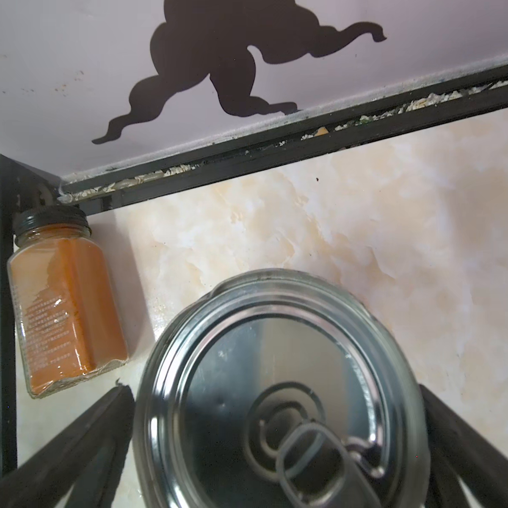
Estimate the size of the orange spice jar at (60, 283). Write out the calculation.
True size: about 10.5 cm
Edges: (45, 207), (79, 380)
Size in pixels = sqrt((79 - 45)^2 + (380 - 207)^2) = 176 px
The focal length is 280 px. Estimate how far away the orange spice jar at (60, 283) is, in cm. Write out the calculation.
Depth = focal length * true size / size in pixels = 280 * 10.5 / 176 = 16.7 cm
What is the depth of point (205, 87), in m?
0.224
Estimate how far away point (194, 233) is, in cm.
21.2
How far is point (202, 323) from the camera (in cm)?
8.1
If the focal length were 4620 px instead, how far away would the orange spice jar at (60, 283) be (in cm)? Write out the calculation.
Depth = focal length * true size / size in pixels = 4620 * 10.5 / 176 = 275.6 cm
